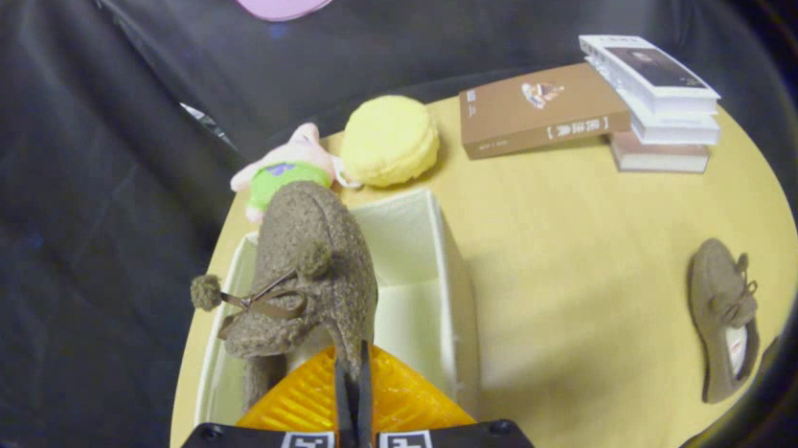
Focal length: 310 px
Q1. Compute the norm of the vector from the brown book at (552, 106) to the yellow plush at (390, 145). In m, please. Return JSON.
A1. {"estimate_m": 0.26}

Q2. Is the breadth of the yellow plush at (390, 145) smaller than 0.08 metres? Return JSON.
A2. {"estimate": false}

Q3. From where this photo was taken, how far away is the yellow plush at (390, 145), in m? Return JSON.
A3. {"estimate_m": 0.44}

